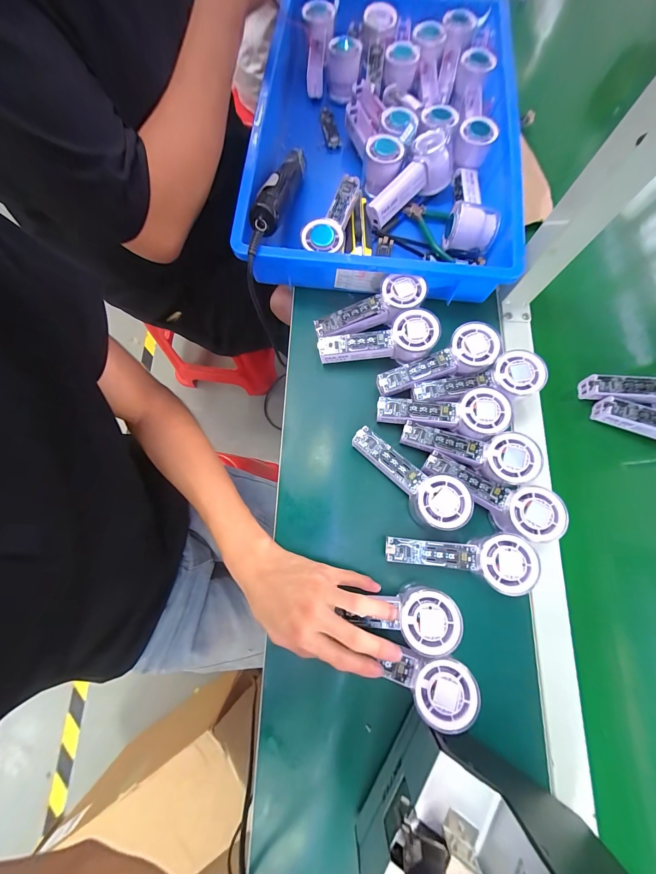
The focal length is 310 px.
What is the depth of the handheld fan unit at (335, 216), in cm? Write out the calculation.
Opposite edges: (345, 175), (320, 252)
Actual span parallel to the image plane ~ 11.3 cm
Span in the image = sqrt((345 - 320)**2 + (252 - 175)**2) = 81 px
Distance from the camera = focal length * actual span / span in the image = 310 * 11.3 / 81 = 43.2 cm
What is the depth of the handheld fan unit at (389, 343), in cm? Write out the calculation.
Opposite edges: (321, 362), (440, 324)
Actual span parallel to the image plane ~ 16.1 cm
Span in the image = sqrt((440 - 321)**2 + (362 - 324)**2) = 125 px
Distance from the camera = focal length * actual span / span in the image = 310 * 16.1 / 125 = 39.9 cm
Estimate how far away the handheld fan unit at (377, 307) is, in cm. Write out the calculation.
Opposite edges: (319, 339), (420, 276)
Actual span parallel to the image plane ~ 15.5 cm
Span in the image = sqrt((420 - 319)**2 + (339 - 276)**2) = 119 px
Distance from the camera = focal length * actual span / span in the image = 310 * 15.5 / 119 = 40.4 cm
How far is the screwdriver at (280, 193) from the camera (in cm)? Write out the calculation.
Opposite edges: (301, 149), (254, 231)
Actual span parallel to the image plane ~ 12.9 cm
Span in the image = sqrt((301 - 254)**2 + (231 - 149)**2) = 95 px
Distance from the camera = focal length * actual span / span in the image = 310 * 12.9 / 95 = 42.1 cm
